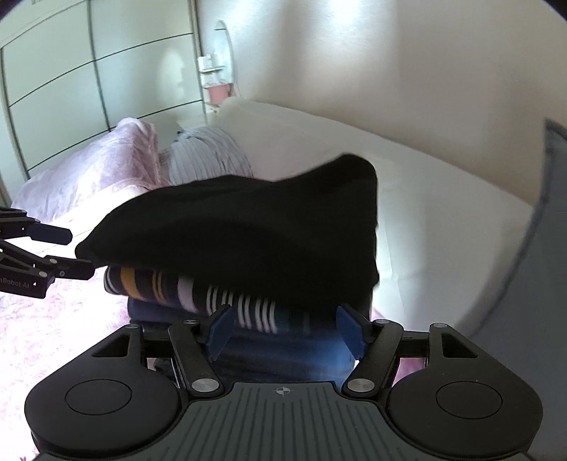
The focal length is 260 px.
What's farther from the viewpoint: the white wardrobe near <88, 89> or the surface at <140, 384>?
white wardrobe near <88, 89>
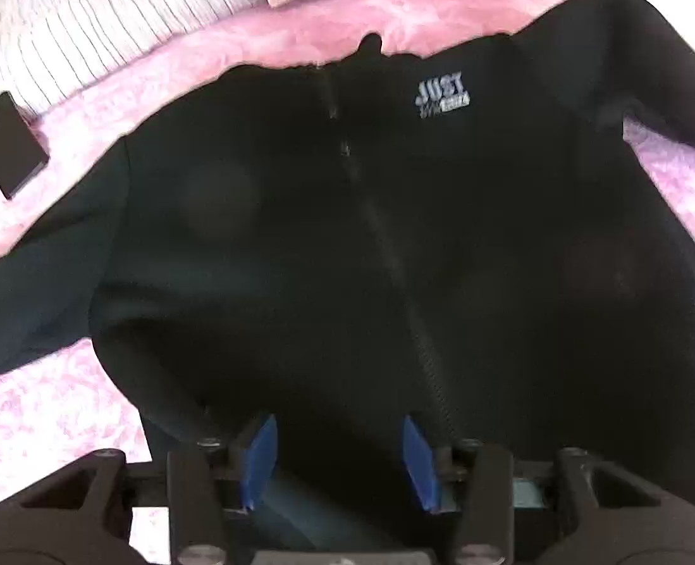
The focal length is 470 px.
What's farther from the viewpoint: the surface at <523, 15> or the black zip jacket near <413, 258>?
surface at <523, 15>
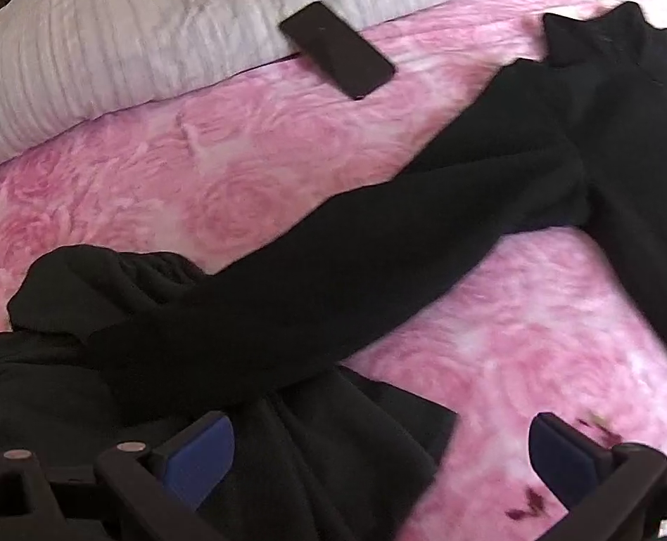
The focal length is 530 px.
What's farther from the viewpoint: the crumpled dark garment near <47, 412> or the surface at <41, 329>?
surface at <41, 329>
